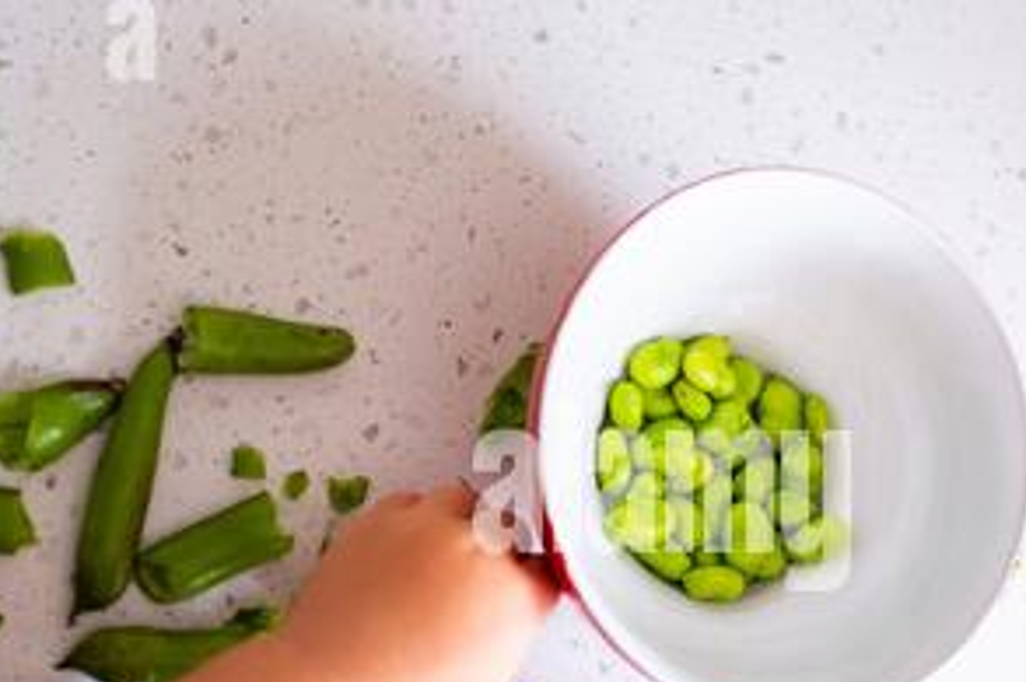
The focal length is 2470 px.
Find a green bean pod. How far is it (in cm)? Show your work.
Pixel: (124, 487)
Opposite edges: (89, 610), (162, 344)
Apparent size = √((162 - 89)² + (610 - 344)²) = 276 px
Physical size ≈ 7.0 cm
Depth = focal length · physical size / apparent size = 2470 · 7.0 / 276 = 62.6 cm
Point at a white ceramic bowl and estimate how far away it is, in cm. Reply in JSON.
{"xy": [877, 379], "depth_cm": 64.4}
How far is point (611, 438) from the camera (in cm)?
63.0
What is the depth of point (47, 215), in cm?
63.3
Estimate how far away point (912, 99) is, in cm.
65.8
